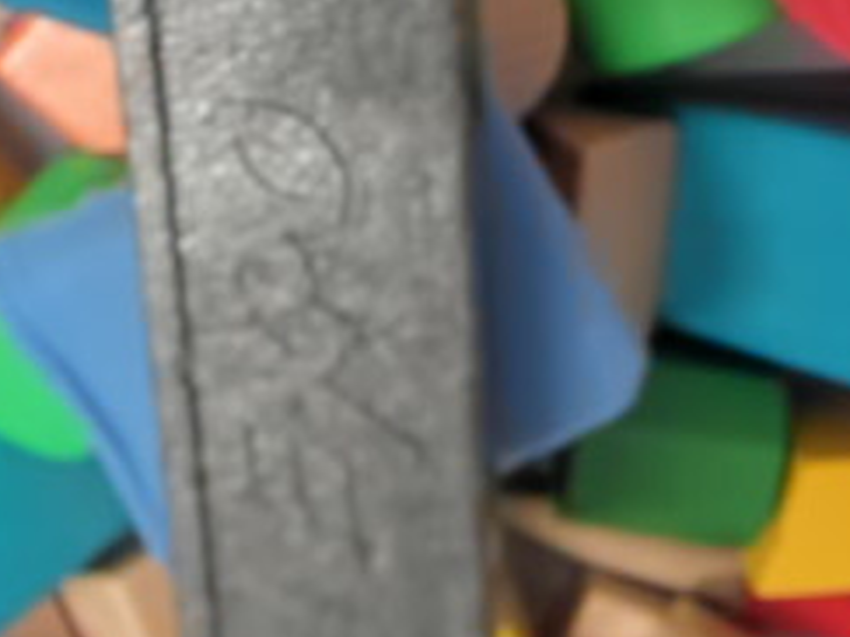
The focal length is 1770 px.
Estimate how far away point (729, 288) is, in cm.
34.2
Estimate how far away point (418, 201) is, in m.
0.258
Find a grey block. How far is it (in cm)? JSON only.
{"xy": [302, 36], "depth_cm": 25.2}
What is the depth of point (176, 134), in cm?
25.8
